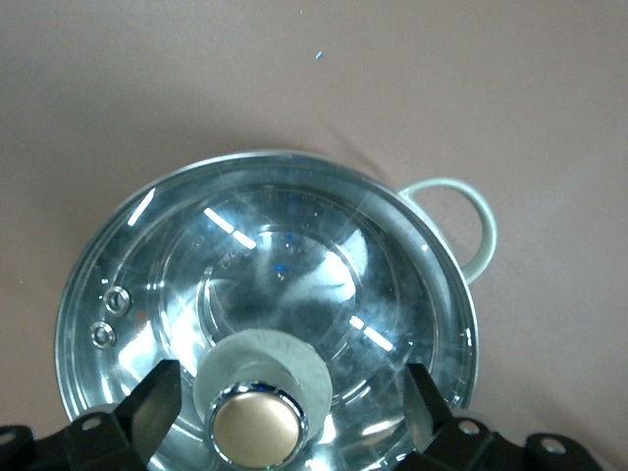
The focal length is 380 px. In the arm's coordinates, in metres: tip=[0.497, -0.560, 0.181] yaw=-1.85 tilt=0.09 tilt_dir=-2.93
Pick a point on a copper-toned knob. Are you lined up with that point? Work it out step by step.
Copper-toned knob: at (256, 429)
Where the gripper would land: (293, 373)
Offset right in the picture ≈ -0.017 m
Offset up in the picture ≈ -0.018 m
Picture right, in the arm's axes = (cos(yaw), sin(yaw)) = (cos(-1.85), sin(-1.85)) = (-0.276, -0.961)
Picture up, in the arm's axes = (-sin(yaw), cos(yaw)) = (0.961, -0.276)
Move = offset right × picture right + offset up × picture up = -0.017 × (-0.276, -0.961) + (-0.018) × (0.961, -0.276) = (-0.013, 0.021) m
Target = tip + move = (0.497, -0.560) + (-0.013, 0.021) = (0.484, -0.539) m
Length of the move = √((-0.013)² + 0.021²) = 0.025 m
Lined up (within 0.02 m)? 0.025 ≥ 0.02, so no
